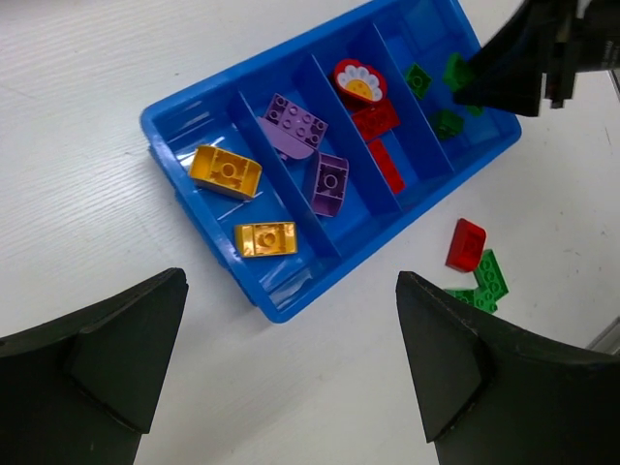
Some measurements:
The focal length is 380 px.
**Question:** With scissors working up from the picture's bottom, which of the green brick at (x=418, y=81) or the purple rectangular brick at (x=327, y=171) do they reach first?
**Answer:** The purple rectangular brick.

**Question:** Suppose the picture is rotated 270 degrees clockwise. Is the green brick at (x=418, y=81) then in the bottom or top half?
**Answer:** Top.

